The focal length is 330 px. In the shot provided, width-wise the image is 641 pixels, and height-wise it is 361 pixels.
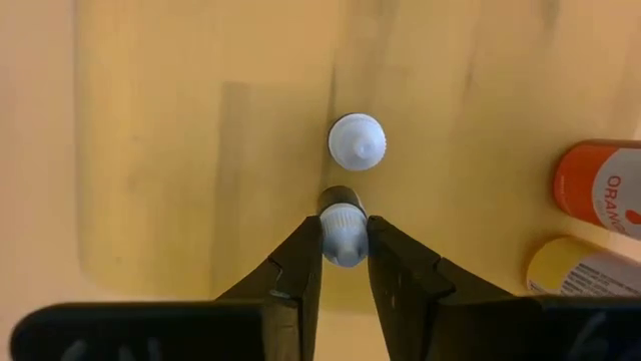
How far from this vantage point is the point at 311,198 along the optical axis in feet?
0.462

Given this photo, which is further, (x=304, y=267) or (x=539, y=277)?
(x=539, y=277)

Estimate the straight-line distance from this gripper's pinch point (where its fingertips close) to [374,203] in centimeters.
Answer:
3.6

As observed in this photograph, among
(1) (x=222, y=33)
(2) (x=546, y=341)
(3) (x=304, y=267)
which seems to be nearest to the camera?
(2) (x=546, y=341)

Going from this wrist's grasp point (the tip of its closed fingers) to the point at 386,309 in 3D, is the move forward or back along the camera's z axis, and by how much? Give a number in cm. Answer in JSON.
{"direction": "back", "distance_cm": 2.0}

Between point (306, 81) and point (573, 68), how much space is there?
11.2 cm

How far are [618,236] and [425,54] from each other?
0.121m

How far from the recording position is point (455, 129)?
0.451ft

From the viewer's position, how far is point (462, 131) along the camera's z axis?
13.8 centimetres

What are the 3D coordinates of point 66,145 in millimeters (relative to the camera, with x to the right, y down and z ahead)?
(-105, -14, 135)

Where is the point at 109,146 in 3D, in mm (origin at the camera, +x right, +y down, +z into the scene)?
(-87, -13, 136)

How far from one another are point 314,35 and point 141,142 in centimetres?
8.4

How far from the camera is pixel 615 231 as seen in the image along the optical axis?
0.115 meters

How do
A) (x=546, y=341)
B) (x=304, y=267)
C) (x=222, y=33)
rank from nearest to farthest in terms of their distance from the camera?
(x=546, y=341) < (x=304, y=267) < (x=222, y=33)

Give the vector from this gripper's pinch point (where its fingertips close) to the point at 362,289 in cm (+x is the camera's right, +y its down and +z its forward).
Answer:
(1.0, 3.2, 3.9)

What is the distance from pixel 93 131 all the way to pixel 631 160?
20.0 cm

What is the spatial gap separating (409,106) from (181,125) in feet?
0.312

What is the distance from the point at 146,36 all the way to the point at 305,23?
0.064 m

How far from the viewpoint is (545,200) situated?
0.469 feet

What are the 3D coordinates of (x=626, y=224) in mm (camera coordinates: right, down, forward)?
(102, 15, 107)

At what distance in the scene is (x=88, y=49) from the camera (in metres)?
0.130

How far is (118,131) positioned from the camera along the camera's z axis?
0.135 m

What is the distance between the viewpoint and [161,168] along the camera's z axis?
137mm

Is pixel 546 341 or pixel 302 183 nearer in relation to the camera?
pixel 546 341

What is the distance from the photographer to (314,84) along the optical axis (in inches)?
5.26

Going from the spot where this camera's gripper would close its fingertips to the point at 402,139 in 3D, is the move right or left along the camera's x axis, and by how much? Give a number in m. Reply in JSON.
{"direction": "right", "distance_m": 0.025}

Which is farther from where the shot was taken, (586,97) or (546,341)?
(586,97)
